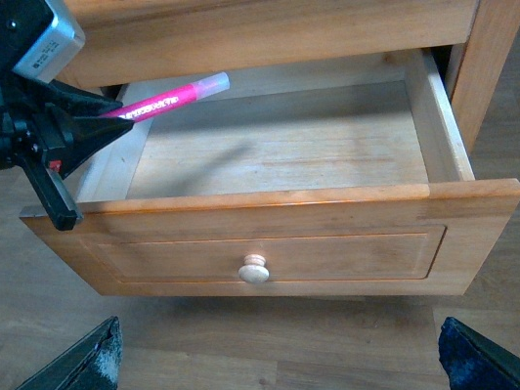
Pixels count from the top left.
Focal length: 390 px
how much to nudge the hand left or right for the bottom board @ (289, 136)
(in centimetres) right by 4.9 cm
What is the fingertip distance to the knob @ (254, 270)? (in centimetres) approximately 21.3 cm
What forward advance puts the fingertips level with the bottom board @ (289, 136)? (in centimetres) approximately 39.0 cm
